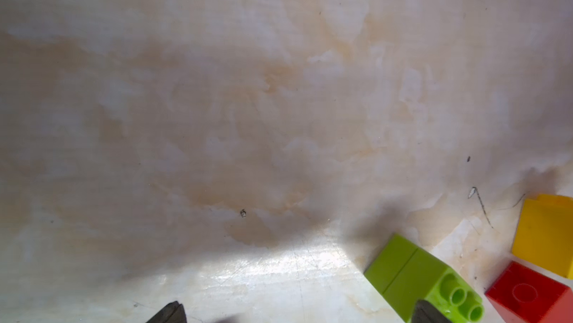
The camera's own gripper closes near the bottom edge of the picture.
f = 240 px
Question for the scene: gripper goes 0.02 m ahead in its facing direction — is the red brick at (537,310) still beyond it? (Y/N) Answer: Y
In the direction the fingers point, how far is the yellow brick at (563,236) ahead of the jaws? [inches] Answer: 2.1 in
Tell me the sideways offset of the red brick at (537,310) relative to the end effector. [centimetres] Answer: Right by 15.2 cm
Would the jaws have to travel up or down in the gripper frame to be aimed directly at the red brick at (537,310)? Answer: Down
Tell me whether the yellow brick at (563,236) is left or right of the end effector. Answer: Right
